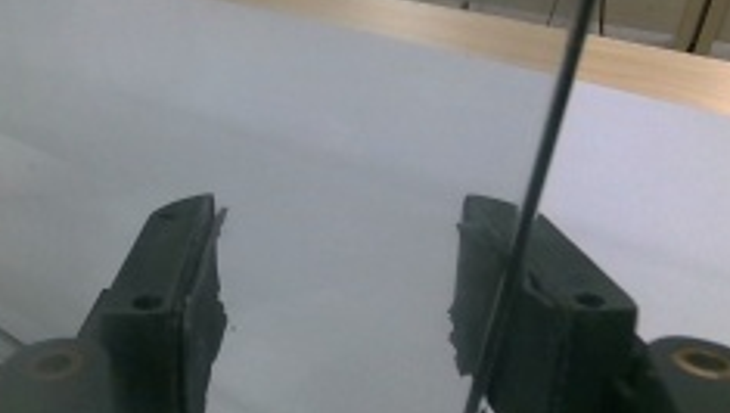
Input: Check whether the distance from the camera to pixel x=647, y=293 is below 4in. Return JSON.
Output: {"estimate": false}
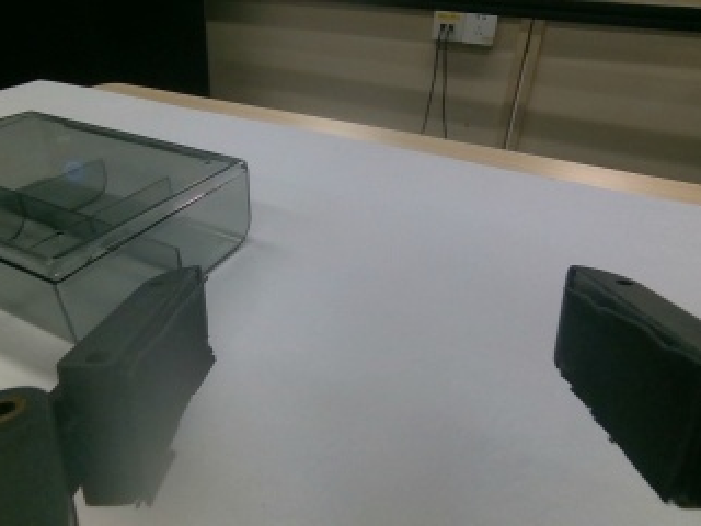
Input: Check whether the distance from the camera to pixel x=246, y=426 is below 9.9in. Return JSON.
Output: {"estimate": true}
